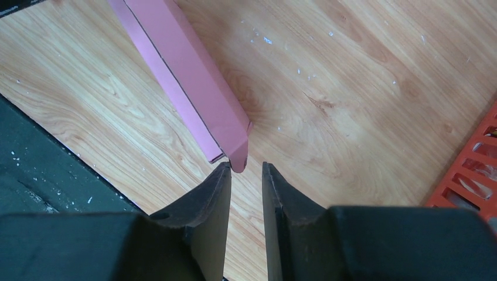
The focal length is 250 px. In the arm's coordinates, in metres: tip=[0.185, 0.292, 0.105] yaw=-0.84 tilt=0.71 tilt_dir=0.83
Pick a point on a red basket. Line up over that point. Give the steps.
Red basket: at (466, 188)
Going straight down, the gripper lands at: (236, 167)
Gap right in the image ≈ 0.174 m
Gap up in the image ≈ -0.029 m
Image right, in the arm's axes = (cos(yaw), sin(yaw)) = (cos(-0.84), sin(-0.84)) = (0.667, -0.745)
Image up, in the arm's axes = (-sin(yaw), cos(yaw)) = (0.745, 0.667)
Move = gap right × image right + gap up × image up = 0.174 × (0.667, -0.745) + (-0.029) × (0.745, 0.667) = (0.094, -0.149) m
Target = tip + move = (0.185, 0.292) + (0.094, -0.149) = (0.279, 0.143) m
Length of the move = √(0.094² + (-0.149)²) = 0.176 m
Lined up to begin with (within 0.02 m)? 0.176 ≥ 0.02, so no
